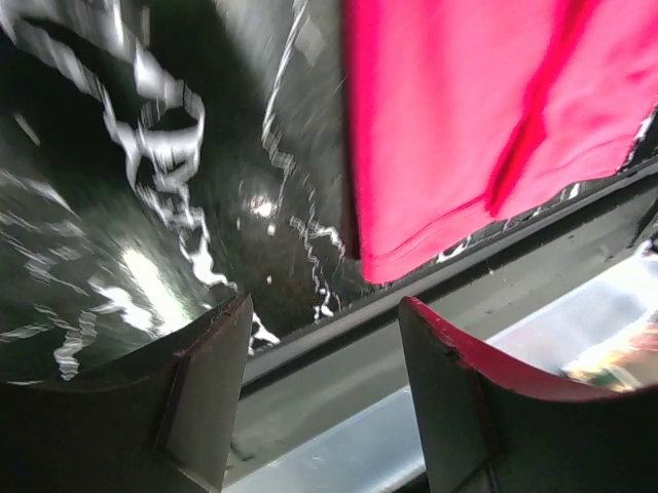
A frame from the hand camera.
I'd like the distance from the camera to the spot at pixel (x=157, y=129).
Approx. 118 mm.
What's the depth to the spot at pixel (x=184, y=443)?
Approx. 84 mm.
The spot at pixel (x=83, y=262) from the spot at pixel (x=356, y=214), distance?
Approx. 109 mm.
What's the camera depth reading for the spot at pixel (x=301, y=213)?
Approx. 167 mm.
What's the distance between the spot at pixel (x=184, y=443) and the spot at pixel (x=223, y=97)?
Approx. 94 mm.
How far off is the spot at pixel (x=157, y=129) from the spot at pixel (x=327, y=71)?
Approx. 57 mm.
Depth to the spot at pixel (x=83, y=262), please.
Approx. 135 mm.
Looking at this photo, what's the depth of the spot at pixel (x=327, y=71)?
Approx. 131 mm.
